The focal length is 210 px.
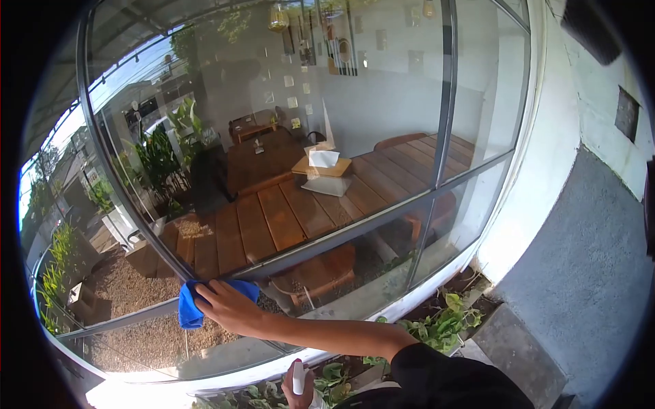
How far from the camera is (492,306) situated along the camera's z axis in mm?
1193

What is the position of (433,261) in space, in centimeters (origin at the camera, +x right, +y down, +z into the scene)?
(63.9, 37.4, 131.0)

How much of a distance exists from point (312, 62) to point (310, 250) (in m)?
2.854

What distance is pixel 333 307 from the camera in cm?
94.6

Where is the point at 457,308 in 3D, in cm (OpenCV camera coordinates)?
(70.3, 61.0, 101.0)

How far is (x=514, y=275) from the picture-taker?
983 millimetres

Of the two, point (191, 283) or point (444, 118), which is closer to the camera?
point (191, 283)

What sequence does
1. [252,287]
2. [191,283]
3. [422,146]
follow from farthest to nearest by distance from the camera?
[422,146]
[252,287]
[191,283]

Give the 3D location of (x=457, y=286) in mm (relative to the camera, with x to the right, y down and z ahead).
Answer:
(857, 580, 1275)

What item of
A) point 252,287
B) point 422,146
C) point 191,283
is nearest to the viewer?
point 191,283

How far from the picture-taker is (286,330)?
29.7 cm

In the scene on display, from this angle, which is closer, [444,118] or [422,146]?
[444,118]

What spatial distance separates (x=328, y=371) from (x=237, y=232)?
2.907 feet

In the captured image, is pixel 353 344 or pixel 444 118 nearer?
pixel 353 344

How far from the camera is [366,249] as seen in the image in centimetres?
185.4

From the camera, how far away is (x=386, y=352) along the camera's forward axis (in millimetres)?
289

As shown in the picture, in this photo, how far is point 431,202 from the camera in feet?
1.770

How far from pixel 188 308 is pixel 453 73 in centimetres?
68.6

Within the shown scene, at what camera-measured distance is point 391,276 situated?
965 millimetres

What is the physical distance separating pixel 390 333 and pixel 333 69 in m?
2.457

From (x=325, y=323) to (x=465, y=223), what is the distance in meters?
1.167

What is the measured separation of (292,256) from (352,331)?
0.187 meters

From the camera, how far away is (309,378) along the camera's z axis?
37.4cm
